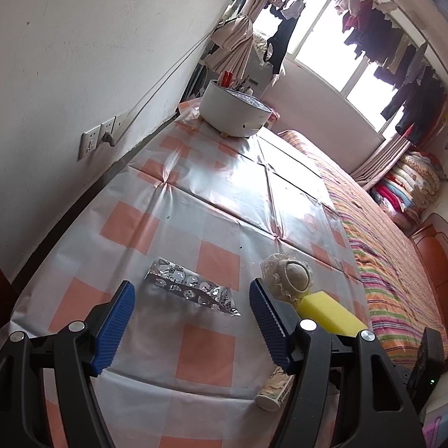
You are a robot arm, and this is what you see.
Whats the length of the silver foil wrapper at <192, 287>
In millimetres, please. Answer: 92 millimetres
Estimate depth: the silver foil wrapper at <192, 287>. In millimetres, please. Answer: 195 millimetres
